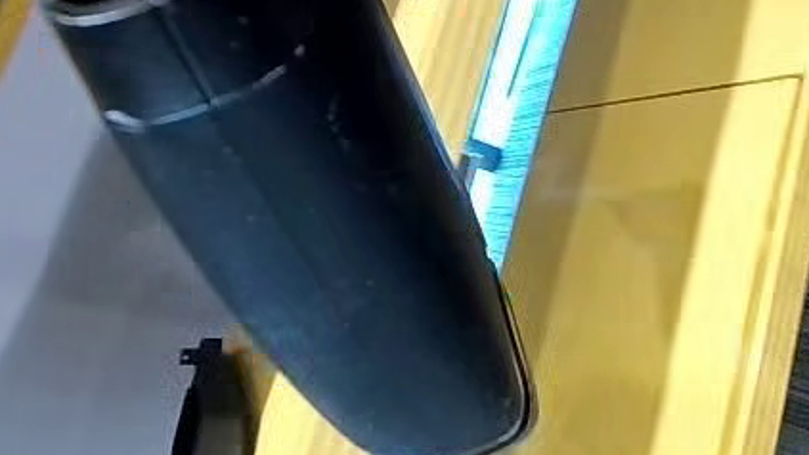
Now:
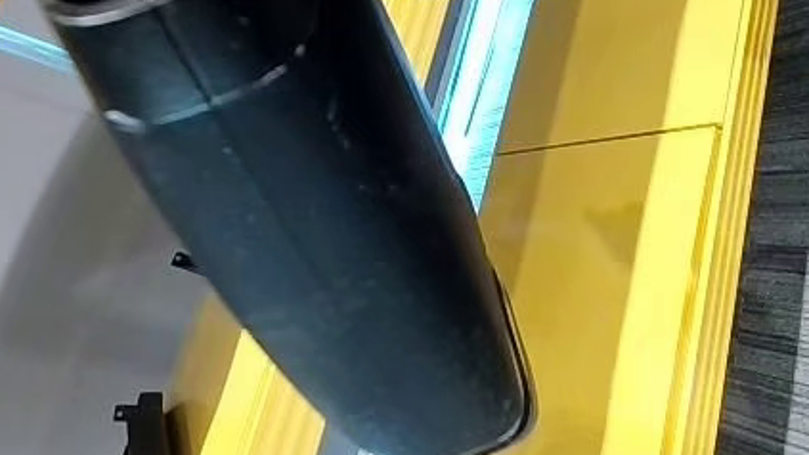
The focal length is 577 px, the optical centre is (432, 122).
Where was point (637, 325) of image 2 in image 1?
[704, 285]
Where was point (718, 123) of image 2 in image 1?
[799, 73]
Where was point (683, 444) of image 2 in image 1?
[755, 406]
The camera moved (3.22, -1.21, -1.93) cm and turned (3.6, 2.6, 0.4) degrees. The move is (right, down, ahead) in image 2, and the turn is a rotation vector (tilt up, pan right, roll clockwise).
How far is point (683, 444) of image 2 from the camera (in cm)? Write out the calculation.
Match in image 1: (755, 406)
Lens distortion: small
With the camera's turn undone = (755, 406) rotated by (-3.6, -2.6, -0.4) degrees = (734, 443)
Parallax in x = 734 − 683 = 51 px
Pixels from centre = 734 − 432 = 302 px
Depth = (focal length × move right − pixels from centre × move ahead) ÷ parallax = (577 × 3.22 − 302 × (-1.93)) ÷ 51 = (1857.94 − (-582.86)) ÷ 51 = 2440.8 ÷ 51 = 47.9 cm
